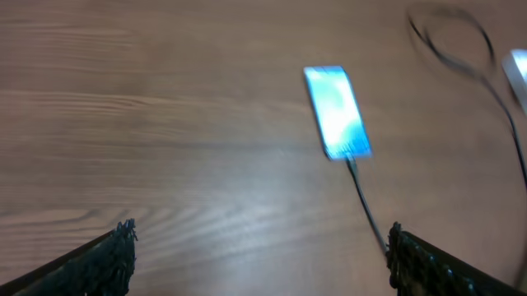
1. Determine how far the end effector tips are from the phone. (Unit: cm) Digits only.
36.3
